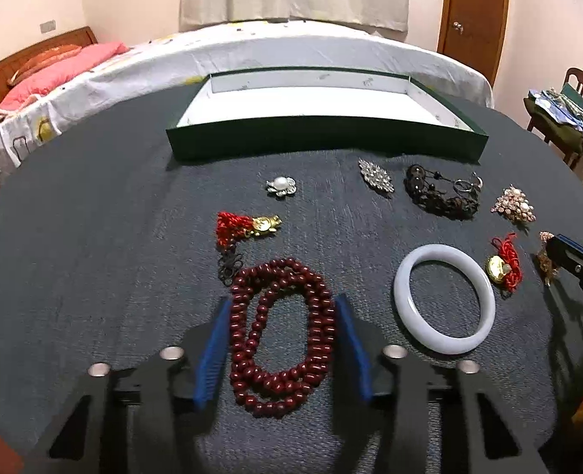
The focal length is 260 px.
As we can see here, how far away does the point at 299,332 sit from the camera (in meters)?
0.119

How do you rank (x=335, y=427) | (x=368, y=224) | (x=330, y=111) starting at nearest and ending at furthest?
(x=335, y=427), (x=368, y=224), (x=330, y=111)

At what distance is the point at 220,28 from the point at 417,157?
1442 millimetres

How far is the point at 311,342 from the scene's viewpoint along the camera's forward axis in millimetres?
113

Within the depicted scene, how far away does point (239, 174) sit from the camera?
7.86 inches

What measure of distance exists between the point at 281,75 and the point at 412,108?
0.664 feet

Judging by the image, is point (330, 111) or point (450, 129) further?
point (330, 111)

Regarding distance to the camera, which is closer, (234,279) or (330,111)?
(234,279)

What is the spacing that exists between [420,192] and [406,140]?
7.1 centimetres

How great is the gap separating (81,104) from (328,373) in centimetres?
82.9

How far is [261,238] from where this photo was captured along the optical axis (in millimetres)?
157

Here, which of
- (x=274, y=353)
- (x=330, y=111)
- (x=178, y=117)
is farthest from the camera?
(x=330, y=111)

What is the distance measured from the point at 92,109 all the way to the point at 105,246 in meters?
0.638

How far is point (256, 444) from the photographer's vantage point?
8.3 centimetres

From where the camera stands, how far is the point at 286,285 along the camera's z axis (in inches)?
5.20

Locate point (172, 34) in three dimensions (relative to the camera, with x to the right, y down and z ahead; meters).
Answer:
(-0.883, -1.537, 1.343)

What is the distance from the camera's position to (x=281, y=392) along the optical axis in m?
0.098

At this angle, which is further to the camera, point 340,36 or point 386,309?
point 340,36

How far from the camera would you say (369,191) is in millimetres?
188

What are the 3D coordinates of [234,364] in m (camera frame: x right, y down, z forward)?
(-0.025, 0.058, 0.105)

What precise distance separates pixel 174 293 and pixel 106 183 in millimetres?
163

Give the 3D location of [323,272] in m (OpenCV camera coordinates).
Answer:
(0.018, 0.020, 0.141)

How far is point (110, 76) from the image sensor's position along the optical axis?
456 millimetres
